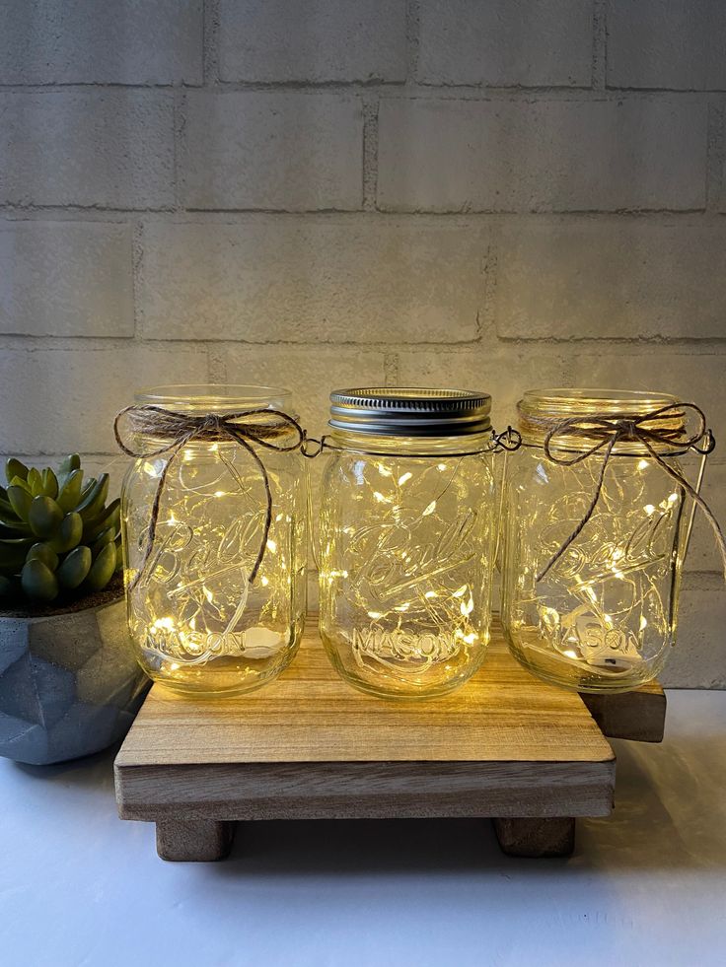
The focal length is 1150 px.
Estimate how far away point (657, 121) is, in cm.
57.6
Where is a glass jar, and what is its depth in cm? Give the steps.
Position in the image: (408, 539)
Edges: (402, 696), (411, 391)
Size in pixels = sqrt((411 - 402)^2 + (696 - 391)^2) = 305 px
Real size ≈ 13.7 cm
Depth = focal length * real size / size in pixels = 1150 * 13.7 / 305 = 51.7 cm
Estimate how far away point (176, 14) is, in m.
0.567
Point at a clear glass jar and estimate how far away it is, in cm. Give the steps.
Position in the image: (216, 545)
Edges: (213, 690), (219, 388)
Size in pixels = sqrt((219 - 213)^2 + (690 - 388)^2) = 302 px
Real size ≈ 13.9 cm
Depth = focal length * real size / size in pixels = 1150 * 13.9 / 302 = 52.9 cm
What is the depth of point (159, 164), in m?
0.582
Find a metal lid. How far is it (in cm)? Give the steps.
Position in the image: (411, 411)
Edges: (330, 409), (488, 413)
Size in pixels = sqrt((488 - 330)^2 + (413 - 409)^2) = 158 px
Real size ≈ 6.5 cm
Depth = focal length * real size / size in pixels = 1150 * 6.5 / 158 = 47.3 cm
